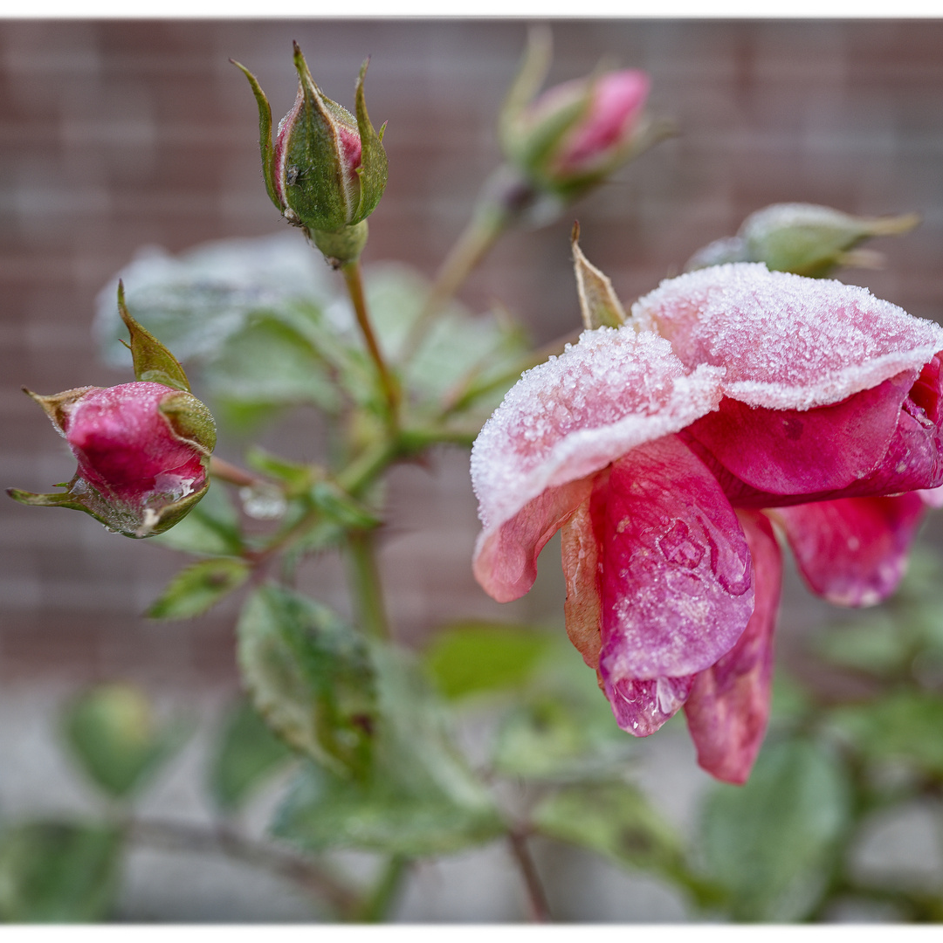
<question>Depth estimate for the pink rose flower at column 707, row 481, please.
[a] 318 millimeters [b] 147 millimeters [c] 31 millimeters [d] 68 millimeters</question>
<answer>[b] 147 millimeters</answer>
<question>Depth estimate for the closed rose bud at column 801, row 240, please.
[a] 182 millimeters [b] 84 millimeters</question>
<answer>[a] 182 millimeters</answer>
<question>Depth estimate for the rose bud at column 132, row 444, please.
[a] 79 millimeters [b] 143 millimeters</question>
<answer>[b] 143 millimeters</answer>
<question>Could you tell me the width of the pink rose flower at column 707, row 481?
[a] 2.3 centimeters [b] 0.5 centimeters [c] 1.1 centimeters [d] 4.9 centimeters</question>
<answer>[d] 4.9 centimeters</answer>
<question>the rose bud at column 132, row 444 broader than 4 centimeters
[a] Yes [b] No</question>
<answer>[b] No</answer>
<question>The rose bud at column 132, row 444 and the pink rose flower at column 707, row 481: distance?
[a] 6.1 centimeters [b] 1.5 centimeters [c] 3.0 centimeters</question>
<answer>[a] 6.1 centimeters</answer>
